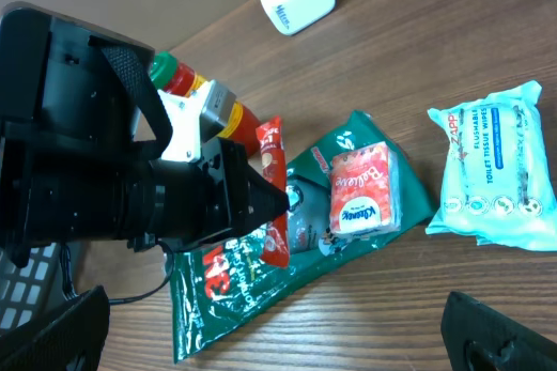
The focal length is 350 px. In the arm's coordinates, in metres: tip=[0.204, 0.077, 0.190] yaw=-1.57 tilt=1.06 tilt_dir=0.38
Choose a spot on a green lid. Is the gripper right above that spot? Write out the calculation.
Green lid: at (166, 63)
Spot straight below the gripper: (435, 350)
Gap right in the image ≈ -0.167 m
Gap up in the image ≈ 0.247 m
Image right, in the arm's axes = (cos(yaw), sin(yaw)) = (cos(-1.57), sin(-1.57)) = (0.001, -1.000)
Image up, in the arm's axes = (-sin(yaw), cos(yaw)) = (1.000, 0.001)
Move = gap right * image right + gap up * image up = -0.167 * (0.001, -1.000) + 0.247 * (1.000, 0.001) = (0.247, 0.167) m
New position = tip + move = (0.204, 0.077) + (0.247, 0.167) = (0.451, 0.244) m
Length of the move = sqrt(0.247^2 + 0.167^2) = 0.298 m
Lined up (within 0.02 m)? 0.298 >= 0.02, so no
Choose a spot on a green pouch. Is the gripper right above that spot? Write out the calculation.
Green pouch: at (226, 287)
Spot straight below the gripper: (435, 350)
Gap right in the image ≈ -0.185 m
Gap up in the image ≈ 0.061 m
Image right, in the arm's axes = (cos(yaw), sin(yaw)) = (cos(-1.57), sin(-1.57)) = (0.001, -1.000)
Image up, in the arm's axes = (-sin(yaw), cos(yaw)) = (1.000, 0.001)
Move = gap right * image right + gap up * image up = -0.185 * (0.001, -1.000) + 0.061 * (1.000, 0.001) = (0.061, 0.185) m
New position = tip + move = (0.204, 0.077) + (0.061, 0.185) = (0.265, 0.262) m
Length of the move = sqrt(0.061^2 + 0.185^2) = 0.195 m
Lined up (within 0.02 m)? 0.195 >= 0.02, so no
